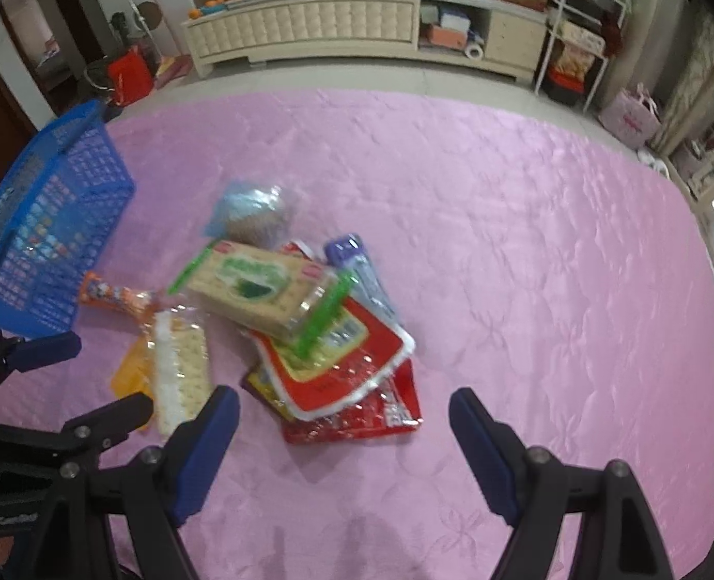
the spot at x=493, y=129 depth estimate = 30.9 cm
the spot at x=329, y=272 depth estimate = 20.1 cm
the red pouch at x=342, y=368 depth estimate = 17.8 cm
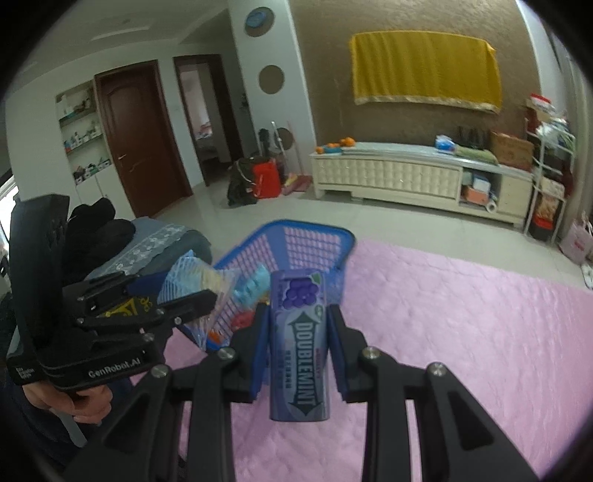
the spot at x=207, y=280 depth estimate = 17.5 cm
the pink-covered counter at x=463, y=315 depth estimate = 31.2 cm
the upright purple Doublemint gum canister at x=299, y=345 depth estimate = 10.6 cm
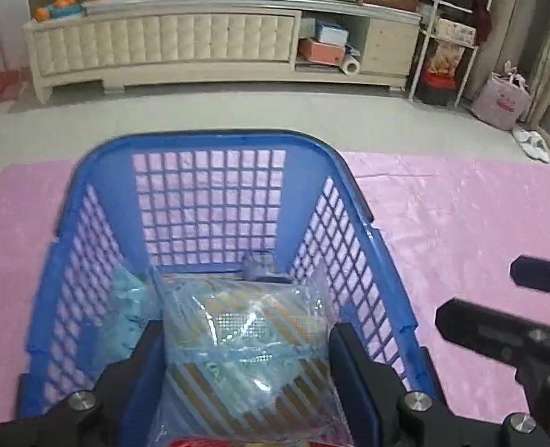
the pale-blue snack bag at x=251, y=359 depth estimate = 10.5 cm
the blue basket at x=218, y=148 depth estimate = 25.7 cm
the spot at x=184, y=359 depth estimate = 10.6 cm
